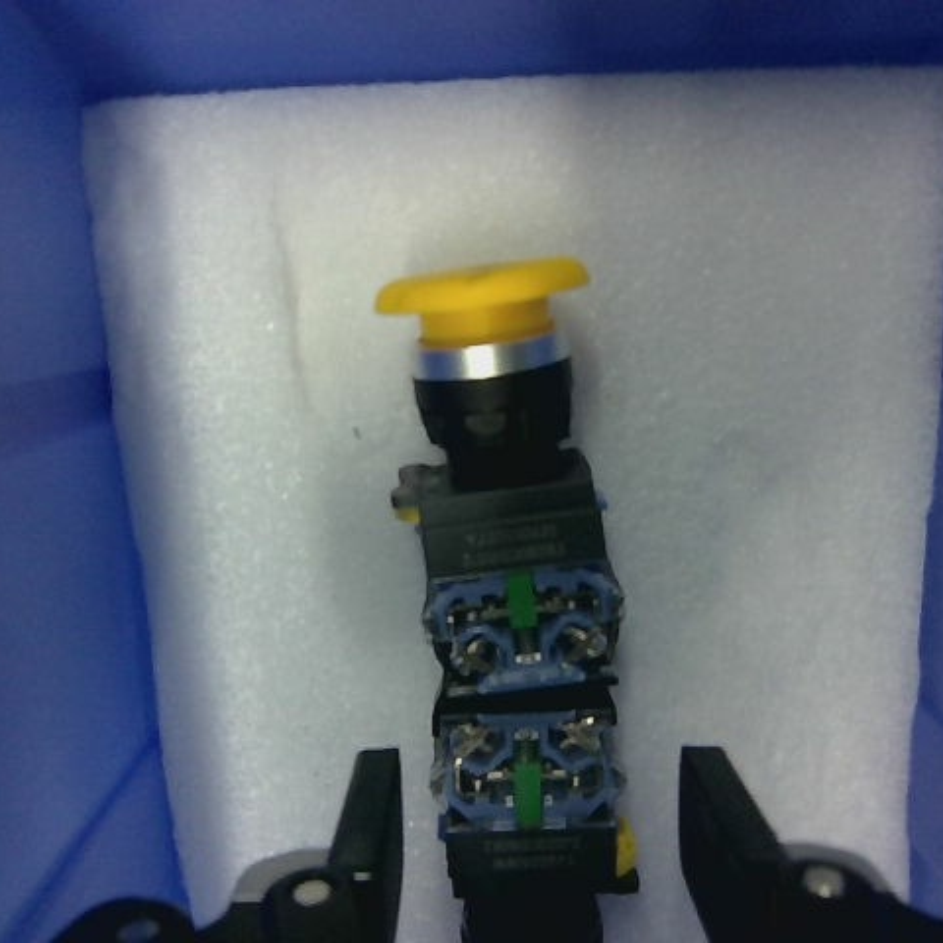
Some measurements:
fingertip centering move for the yellow button near column 486, row 303: left 9 millimetres; up 87 millimetres
the yellow button near column 486, row 303 z distance from camera: 154 millimetres
